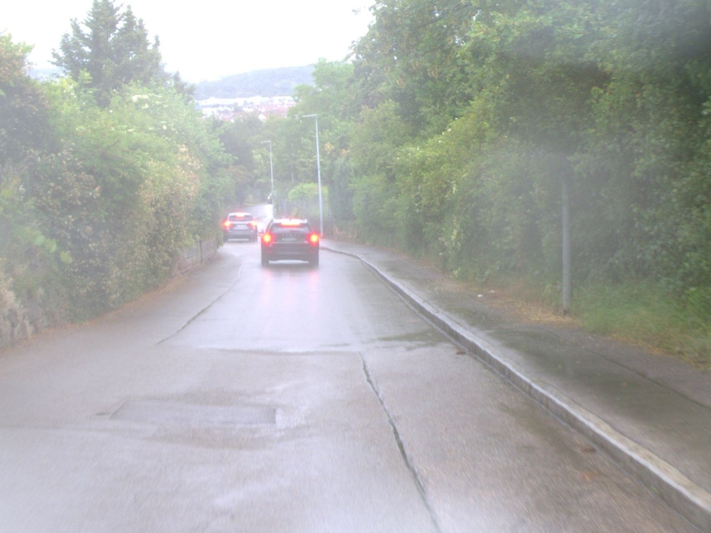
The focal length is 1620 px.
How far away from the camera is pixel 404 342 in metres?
19.7

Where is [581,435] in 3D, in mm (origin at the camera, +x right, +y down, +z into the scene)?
(1563, 1166, 11220)

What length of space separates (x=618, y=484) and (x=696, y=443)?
650mm

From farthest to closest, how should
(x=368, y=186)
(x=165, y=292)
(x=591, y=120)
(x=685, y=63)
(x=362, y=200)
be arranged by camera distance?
(x=362, y=200)
(x=368, y=186)
(x=165, y=292)
(x=591, y=120)
(x=685, y=63)

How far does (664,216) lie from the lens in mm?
17916

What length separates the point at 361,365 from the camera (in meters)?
16.3

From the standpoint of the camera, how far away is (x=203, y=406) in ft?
41.0

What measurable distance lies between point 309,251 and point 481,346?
29.9 metres

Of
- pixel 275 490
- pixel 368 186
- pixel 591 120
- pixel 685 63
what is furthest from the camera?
pixel 368 186

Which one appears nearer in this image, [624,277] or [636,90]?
[636,90]

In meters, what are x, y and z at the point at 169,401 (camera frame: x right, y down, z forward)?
(-1.44, 1.04, 12.50)

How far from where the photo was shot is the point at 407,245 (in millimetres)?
54977

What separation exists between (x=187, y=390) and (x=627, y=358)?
4.35 m

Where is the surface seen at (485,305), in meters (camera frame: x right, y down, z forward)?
(1.93, 0.58, 23.99)

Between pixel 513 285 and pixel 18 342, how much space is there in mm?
12188

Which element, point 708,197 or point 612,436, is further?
point 708,197

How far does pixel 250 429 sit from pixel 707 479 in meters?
4.04

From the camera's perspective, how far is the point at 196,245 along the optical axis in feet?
138

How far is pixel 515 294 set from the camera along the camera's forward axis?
25.8 m

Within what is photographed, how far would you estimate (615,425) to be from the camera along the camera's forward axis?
428 inches

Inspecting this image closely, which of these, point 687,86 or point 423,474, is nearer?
point 423,474

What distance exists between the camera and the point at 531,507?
28.4 ft

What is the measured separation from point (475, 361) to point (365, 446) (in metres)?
6.25
